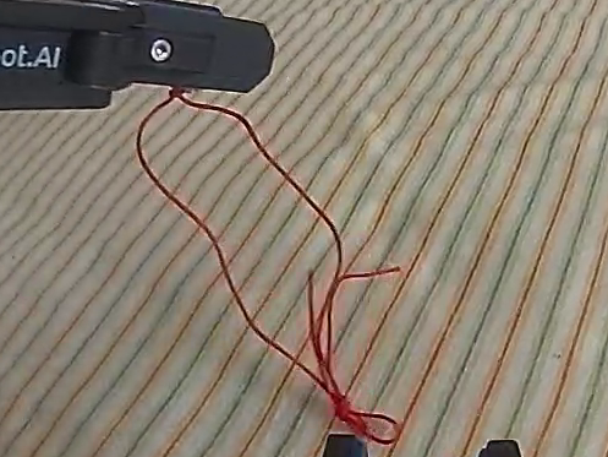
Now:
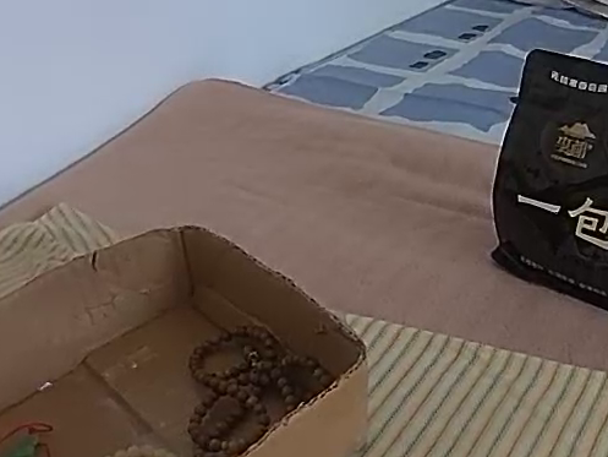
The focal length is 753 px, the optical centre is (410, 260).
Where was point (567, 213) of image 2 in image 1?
out of view
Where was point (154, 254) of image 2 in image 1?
out of view
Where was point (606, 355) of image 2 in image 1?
out of view
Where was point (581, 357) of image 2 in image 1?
out of view
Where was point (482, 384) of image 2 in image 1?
out of view
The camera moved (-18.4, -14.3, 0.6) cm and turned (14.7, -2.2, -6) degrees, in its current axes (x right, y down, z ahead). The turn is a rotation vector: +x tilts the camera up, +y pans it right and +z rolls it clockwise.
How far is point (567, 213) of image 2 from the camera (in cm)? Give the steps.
Same point in image 1: out of view, so can't triangulate
Depth by eye ≈ 48.5 cm
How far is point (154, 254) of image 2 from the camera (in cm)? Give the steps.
Same point in image 1: out of view, so can't triangulate
Depth by eye ≈ 43.2 cm
